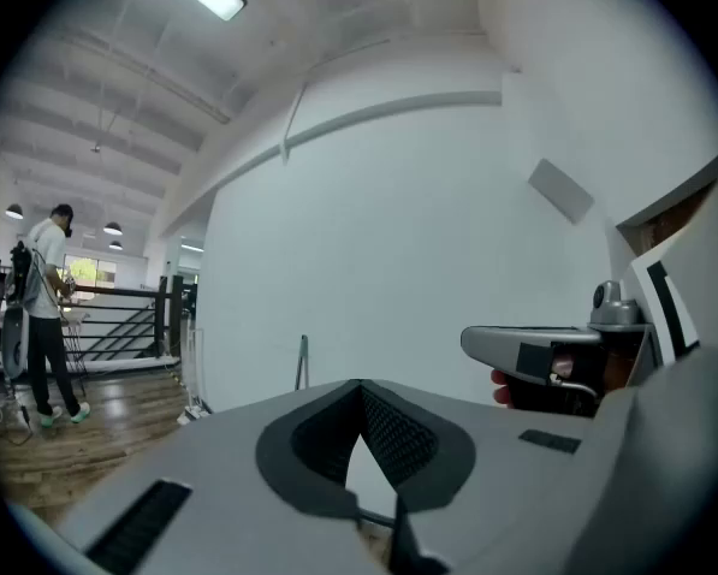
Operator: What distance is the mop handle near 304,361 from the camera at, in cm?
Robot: I'd estimate 73.1 centimeters.
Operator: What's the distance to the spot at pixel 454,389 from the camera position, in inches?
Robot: It's roughly 19.7 inches from the lens.
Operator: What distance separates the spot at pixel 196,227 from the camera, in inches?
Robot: Its depth is about 82.1 inches.
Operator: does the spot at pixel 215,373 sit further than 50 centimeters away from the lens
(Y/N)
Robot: Y.
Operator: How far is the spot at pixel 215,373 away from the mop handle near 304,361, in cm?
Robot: The distance is about 93.2 centimeters.
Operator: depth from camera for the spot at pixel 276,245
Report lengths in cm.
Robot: I'd estimate 87.7 centimeters.
